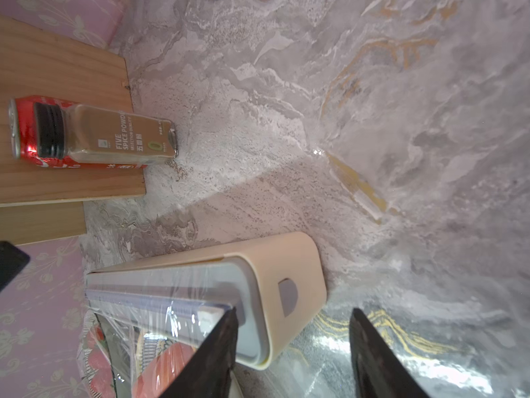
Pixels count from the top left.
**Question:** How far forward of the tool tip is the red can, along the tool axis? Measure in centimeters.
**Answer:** The red can is 14.6 cm ahead.

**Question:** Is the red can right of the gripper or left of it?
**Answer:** I'm going with left.

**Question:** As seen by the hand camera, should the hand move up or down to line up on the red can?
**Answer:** Looks like up.

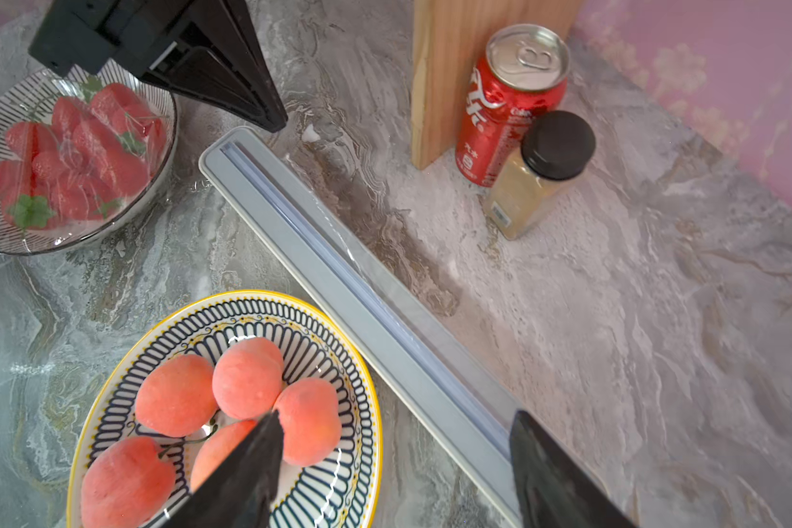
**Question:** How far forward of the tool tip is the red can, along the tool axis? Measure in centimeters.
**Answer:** The red can is 16.5 cm ahead.

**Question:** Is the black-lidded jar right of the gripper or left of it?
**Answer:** I'm going with right.

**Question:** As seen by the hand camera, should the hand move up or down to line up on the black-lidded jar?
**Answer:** Looks like up.

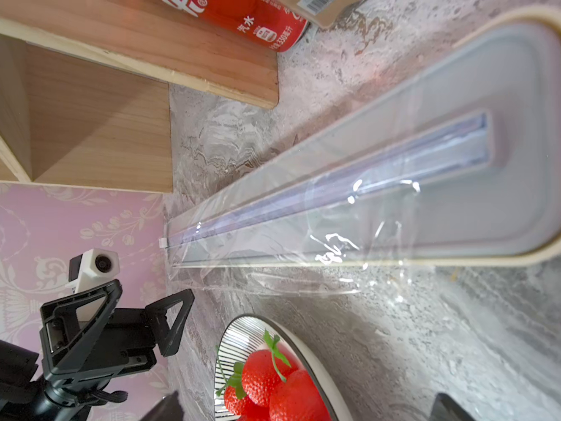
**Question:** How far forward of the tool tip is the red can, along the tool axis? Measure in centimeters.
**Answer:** The red can is 17.0 cm ahead.

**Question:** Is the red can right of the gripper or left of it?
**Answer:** I'm going with left.

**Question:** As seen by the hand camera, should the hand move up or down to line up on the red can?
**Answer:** Looks like up.

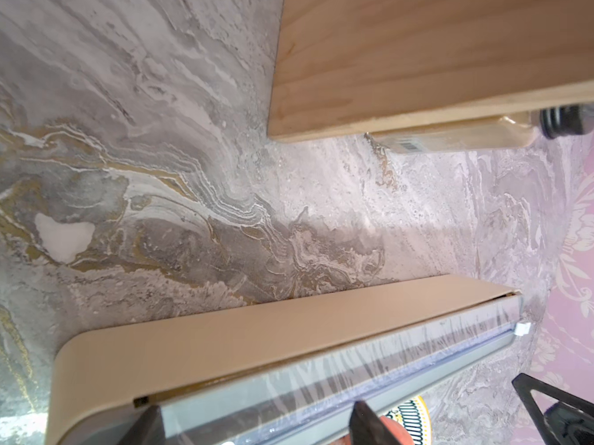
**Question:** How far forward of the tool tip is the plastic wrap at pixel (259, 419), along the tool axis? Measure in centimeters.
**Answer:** The plastic wrap is 1.3 cm ahead.

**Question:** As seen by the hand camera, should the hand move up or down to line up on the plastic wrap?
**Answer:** Looks like down.

